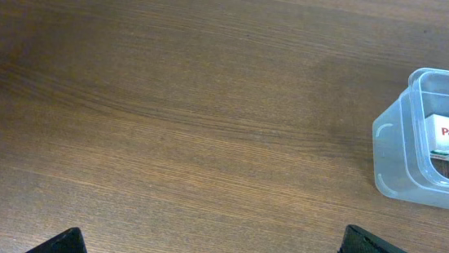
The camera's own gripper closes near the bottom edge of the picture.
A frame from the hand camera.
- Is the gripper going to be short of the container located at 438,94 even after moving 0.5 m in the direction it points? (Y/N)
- N
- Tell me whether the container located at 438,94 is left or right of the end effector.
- Going by the photo, right.
